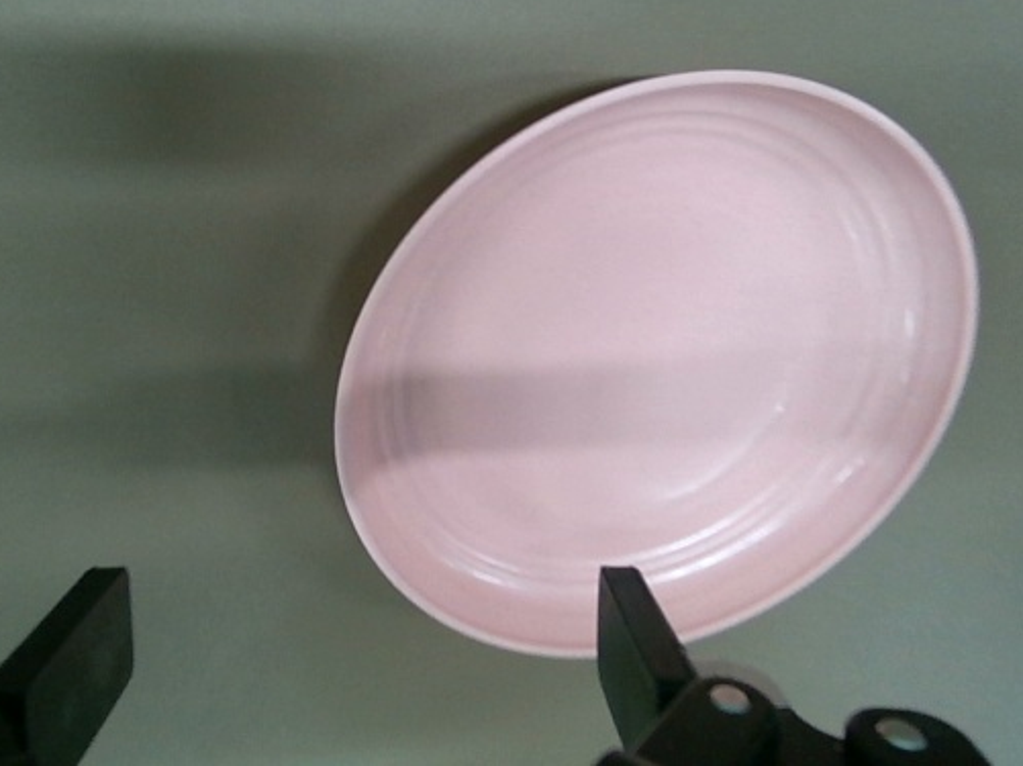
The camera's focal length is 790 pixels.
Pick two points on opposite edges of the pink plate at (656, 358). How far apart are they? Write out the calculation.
Real size ≈ 19.2 cm
Edge pixels: (380, 569), (929, 157)
Size in pixels = √((929 − 380)² + (569 − 157)²) = 686 px
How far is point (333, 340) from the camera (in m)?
0.231
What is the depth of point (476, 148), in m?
0.215
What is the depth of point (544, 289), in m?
0.234
